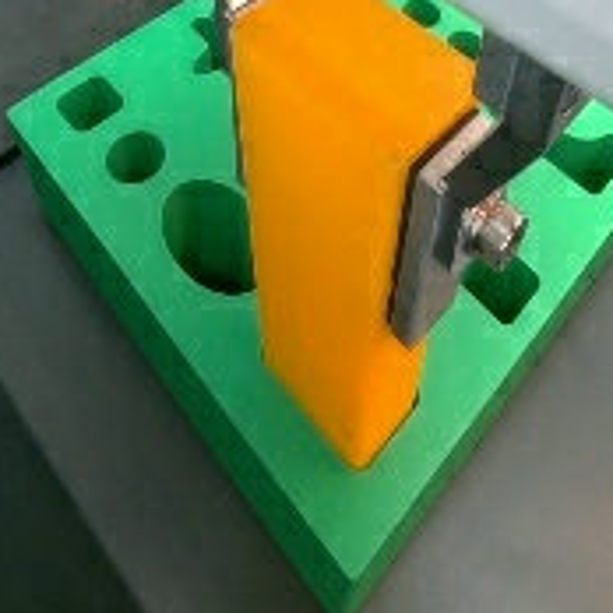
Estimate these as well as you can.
Q1. Determine whether the spot at column 12, row 40 is positioned at a distance of less than 150 mm from the camera. True or false?
A1. false

Q2. At what distance from the camera does the spot at column 357, row 311 appear in millimetres?
A2. 138 mm

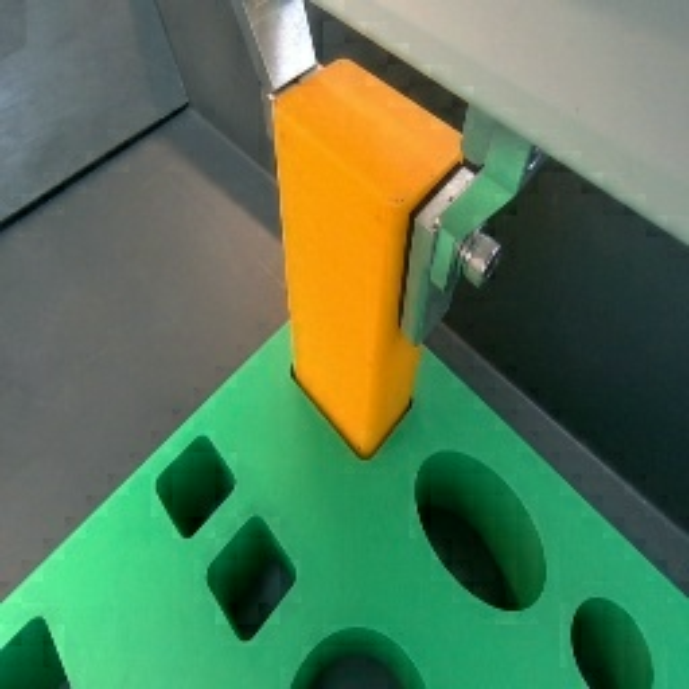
Q3. Determine whether the spot at column 184, row 248 is positioned at a distance of less than 600 mm from the camera. True or false?
A3. true

Q4. At what distance from the camera does the spot at column 103, row 63 appear in millimetres?
A4. 359 mm

